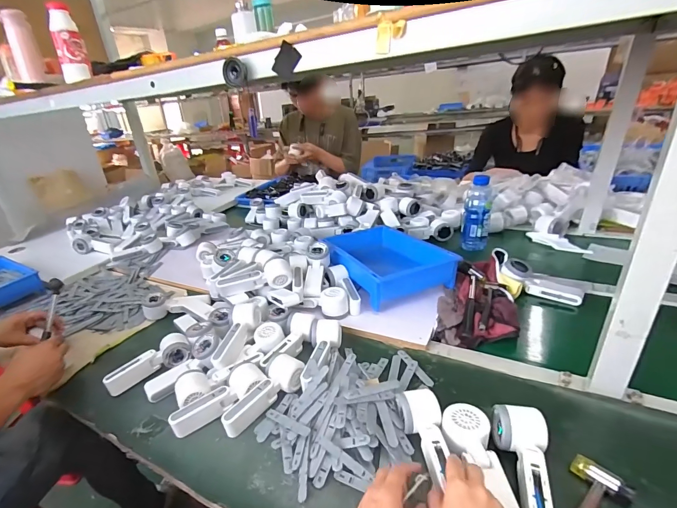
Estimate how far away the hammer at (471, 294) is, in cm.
76.9
